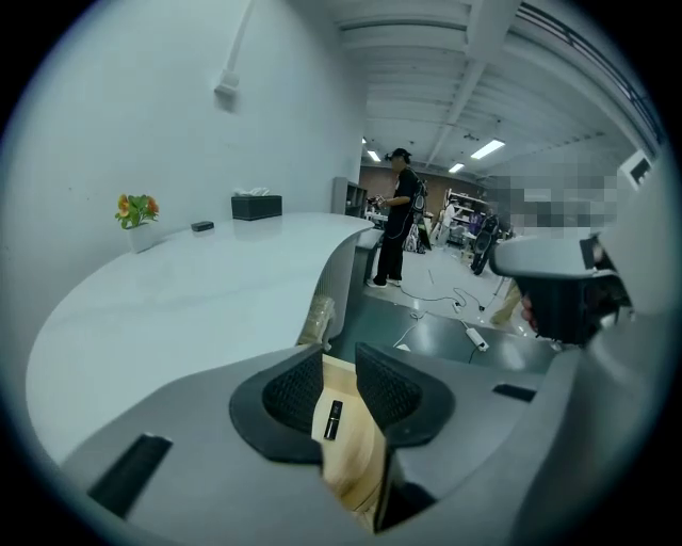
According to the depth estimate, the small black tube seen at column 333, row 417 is 9.1 inches from the camera.
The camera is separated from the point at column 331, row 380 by 10.8 inches.
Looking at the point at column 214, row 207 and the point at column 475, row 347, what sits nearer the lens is the point at column 214, row 207.
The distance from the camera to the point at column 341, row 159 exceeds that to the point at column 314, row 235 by 37.4 inches.
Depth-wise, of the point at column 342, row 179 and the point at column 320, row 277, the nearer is the point at column 320, row 277.
